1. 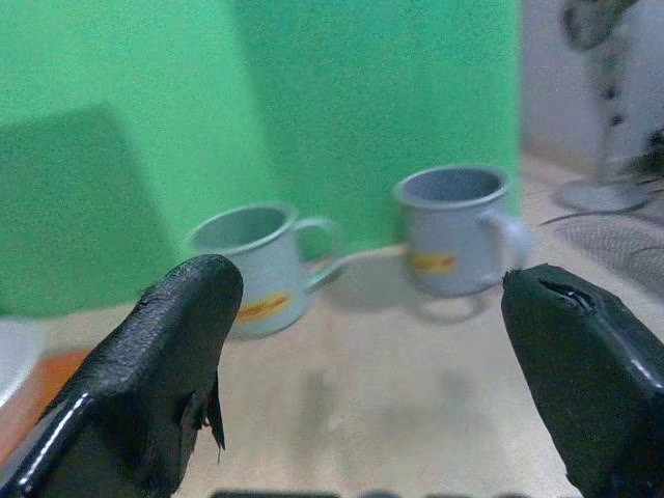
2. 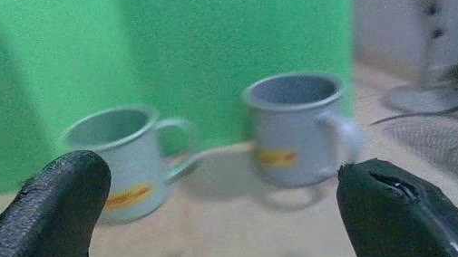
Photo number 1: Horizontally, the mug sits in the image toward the right.
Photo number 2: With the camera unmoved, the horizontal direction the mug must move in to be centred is left.
